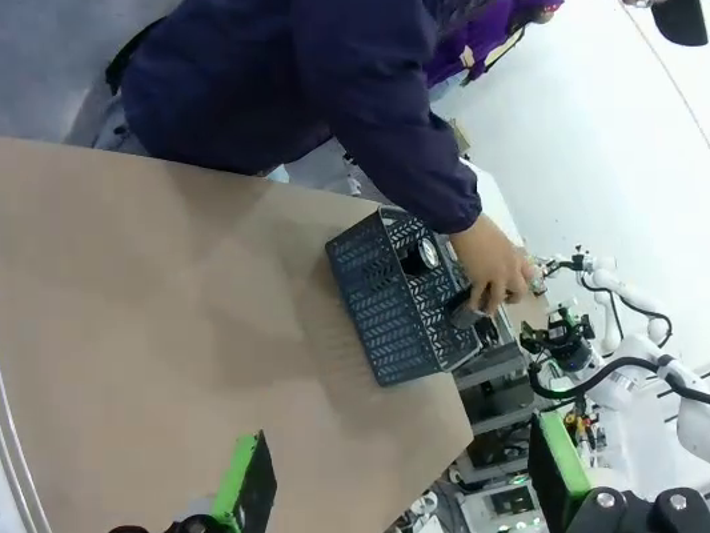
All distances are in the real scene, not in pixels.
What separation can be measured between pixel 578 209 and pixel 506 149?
0.852 meters

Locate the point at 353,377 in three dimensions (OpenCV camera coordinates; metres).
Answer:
(-0.003, 0.178, 0.764)

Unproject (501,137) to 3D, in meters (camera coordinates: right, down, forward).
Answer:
(1.297, -1.159, 4.091)

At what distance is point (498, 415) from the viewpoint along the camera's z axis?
2520mm

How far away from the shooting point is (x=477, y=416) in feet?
8.687

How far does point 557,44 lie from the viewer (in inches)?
149.72

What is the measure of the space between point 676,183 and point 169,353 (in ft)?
12.690

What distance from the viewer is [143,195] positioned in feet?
1.830

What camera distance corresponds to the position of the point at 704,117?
118.78 inches

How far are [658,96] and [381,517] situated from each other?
3989 millimetres

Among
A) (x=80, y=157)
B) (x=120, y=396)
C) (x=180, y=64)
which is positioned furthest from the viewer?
(x=180, y=64)

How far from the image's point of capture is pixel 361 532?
0.617 meters

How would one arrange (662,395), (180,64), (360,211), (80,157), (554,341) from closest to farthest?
(80,157) → (180,64) → (554,341) → (360,211) → (662,395)

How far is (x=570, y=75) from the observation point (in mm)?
3732

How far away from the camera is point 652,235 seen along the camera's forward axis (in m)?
3.265

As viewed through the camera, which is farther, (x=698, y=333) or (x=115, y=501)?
(x=698, y=333)

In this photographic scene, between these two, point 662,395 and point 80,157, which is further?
point 662,395

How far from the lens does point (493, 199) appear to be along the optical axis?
9.481ft

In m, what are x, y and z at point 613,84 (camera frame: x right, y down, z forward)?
(2.164, -1.569, 3.500)

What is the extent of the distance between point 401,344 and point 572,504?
2.248 feet

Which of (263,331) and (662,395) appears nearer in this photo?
(263,331)

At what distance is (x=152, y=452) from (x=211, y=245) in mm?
286

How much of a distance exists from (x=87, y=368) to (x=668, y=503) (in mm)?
468
